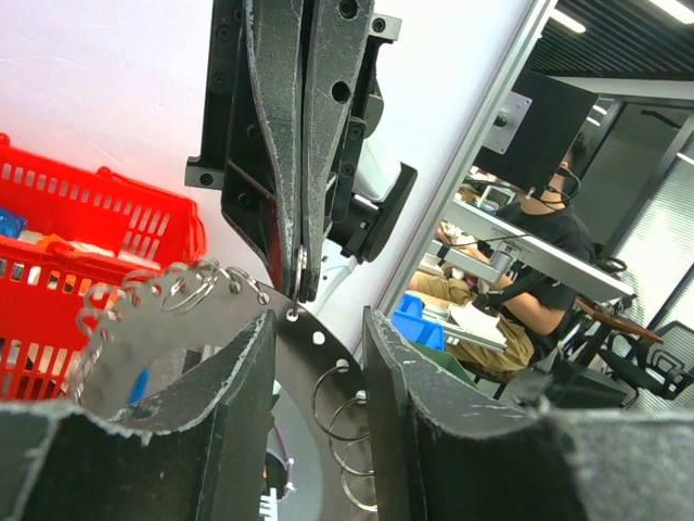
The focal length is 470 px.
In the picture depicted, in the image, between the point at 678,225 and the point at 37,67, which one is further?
the point at 678,225

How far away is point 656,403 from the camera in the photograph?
3.41 meters

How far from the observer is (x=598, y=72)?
197.01 inches

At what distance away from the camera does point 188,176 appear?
21.4 centimetres

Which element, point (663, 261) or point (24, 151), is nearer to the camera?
point (24, 151)

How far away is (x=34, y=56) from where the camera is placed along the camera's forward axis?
2.159ft

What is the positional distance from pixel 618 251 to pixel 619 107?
162.1 cm

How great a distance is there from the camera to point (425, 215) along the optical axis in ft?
2.79

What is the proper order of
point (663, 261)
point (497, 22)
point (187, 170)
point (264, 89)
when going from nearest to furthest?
point (264, 89)
point (187, 170)
point (497, 22)
point (663, 261)

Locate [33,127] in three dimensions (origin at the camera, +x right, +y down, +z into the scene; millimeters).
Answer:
(-483, -205, 692)

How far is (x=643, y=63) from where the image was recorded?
4.36m

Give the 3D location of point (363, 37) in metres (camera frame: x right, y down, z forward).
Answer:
(0.006, -0.087, 0.183)

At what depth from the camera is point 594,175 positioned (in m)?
4.95

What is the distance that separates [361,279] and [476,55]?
0.43 m

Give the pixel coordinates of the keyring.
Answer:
[200, 294]

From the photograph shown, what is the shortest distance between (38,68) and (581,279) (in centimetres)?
101.5

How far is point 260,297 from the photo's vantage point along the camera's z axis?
0.515 ft

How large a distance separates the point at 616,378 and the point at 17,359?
3.76m
